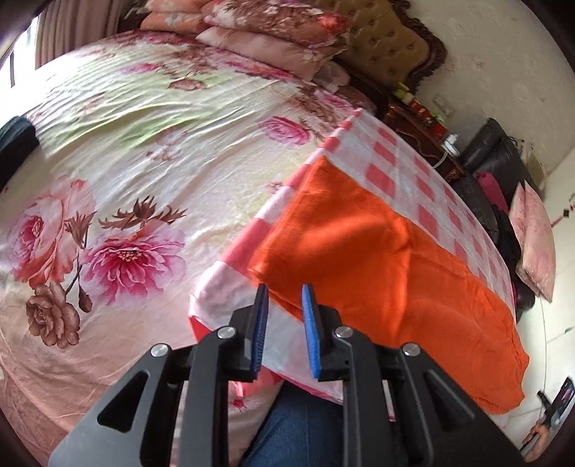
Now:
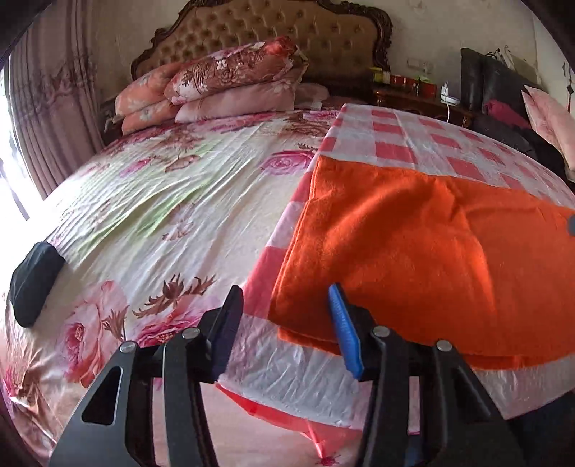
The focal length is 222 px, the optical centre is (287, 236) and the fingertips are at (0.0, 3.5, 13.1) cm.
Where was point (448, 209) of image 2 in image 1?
[398, 245]
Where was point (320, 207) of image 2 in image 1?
[310, 201]
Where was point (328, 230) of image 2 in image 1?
[310, 222]
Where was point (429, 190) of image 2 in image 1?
[390, 223]
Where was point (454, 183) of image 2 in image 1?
[412, 227]
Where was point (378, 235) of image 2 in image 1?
[343, 245]
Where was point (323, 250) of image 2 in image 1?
[301, 237]
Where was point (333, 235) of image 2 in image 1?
[313, 229]
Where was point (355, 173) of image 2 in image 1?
[343, 184]
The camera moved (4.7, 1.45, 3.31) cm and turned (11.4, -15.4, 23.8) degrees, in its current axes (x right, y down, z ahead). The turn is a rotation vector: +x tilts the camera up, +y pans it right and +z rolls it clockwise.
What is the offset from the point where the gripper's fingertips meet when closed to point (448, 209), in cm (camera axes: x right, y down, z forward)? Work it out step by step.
In image 1: (398, 245)
Lens distortion: too large to triangulate
Depth by eye ≈ 16.7 cm
Right of the camera ≈ 15.2 cm
Down from the camera ≈ -2.5 cm
Offset = (right, down, depth) - fingertips = (15.2, -2.5, 16.7) - (0.0, 3.5, 13.1) = (15.2, -6.0, 3.6) cm
Between the fingers? no
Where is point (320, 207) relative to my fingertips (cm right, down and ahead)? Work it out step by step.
In image 1: (310, 201)
Lens distortion: small
With the camera's turn undone = (310, 201) rotated by (-11.4, 15.4, -23.8) degrees = (363, 224)
Disparity in x = 363 - 320 = 43 px
Pixels from centre = 363 - 287 = 76 px
Depth = (focal length × move right - pixels from centre × move ahead) / disparity = (222 × 4.7 - 76 × 3.31) / 43 = (1043.4 - 251.56) / 43 = 791.84 / 43 = 18.4 cm
Right of the camera = (x - centre x) × depth / focal length = (320 - 287) × 18.4 / 222 = 2.7 cm
Down from the camera = (y - centre y) × depth / focal length = (207 - 236) × 18.4 / 222 = -2.4 cm
Offset = (right, down, depth) - fingertips = (2.7, -2.4, 18.4) - (0.0, 3.5, 13.1) = (2.7, -5.9, 5.3) cm
Between the fingers? no
